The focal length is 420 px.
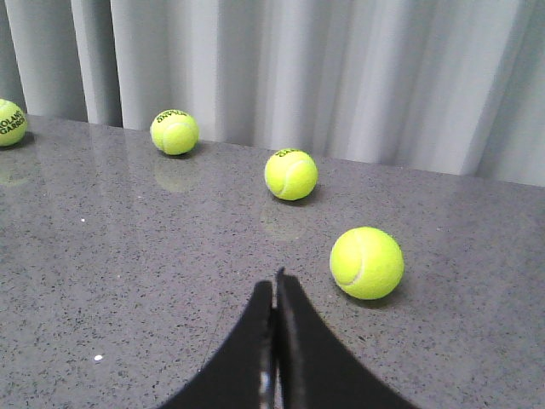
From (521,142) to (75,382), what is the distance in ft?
2.122

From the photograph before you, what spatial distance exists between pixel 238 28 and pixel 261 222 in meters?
0.304

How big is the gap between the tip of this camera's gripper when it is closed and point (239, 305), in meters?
0.277

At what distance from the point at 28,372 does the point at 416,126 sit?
0.583 m

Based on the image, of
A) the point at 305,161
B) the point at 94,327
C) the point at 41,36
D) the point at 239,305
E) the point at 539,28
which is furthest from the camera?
the point at 41,36

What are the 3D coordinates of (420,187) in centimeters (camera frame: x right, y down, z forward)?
(21.7, -1.1, 60.8)

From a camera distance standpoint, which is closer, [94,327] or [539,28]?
[94,327]

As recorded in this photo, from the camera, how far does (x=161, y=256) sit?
1.422ft

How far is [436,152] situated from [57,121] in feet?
2.046

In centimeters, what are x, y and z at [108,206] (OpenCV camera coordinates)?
(-19.3, 1.4, 50.6)

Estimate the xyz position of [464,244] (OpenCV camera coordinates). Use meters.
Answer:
(0.227, 0.058, 0.492)

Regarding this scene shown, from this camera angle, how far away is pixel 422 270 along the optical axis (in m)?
0.445

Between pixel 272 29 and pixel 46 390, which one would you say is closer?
pixel 46 390

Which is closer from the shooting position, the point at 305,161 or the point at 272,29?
the point at 305,161

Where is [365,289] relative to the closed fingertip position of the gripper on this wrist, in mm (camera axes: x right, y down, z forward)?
(82, 52, 257)

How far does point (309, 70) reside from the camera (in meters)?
0.620

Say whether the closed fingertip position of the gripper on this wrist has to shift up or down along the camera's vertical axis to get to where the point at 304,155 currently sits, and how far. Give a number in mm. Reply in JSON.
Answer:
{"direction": "up", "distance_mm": 81}

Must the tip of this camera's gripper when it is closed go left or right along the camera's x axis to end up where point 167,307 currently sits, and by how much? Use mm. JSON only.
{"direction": "left", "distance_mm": 94}

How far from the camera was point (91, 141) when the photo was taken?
2.152ft

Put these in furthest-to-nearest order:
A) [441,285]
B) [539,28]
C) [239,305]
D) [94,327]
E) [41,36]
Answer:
[41,36] > [539,28] > [441,285] > [239,305] > [94,327]

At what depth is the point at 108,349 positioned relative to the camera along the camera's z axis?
333mm

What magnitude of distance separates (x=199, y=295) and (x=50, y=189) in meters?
0.272

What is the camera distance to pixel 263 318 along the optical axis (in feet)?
0.296

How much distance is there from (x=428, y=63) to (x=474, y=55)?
0.059m

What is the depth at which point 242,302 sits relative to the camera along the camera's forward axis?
1.264ft

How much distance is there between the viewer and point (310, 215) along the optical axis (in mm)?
521

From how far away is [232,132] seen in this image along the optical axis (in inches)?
27.59
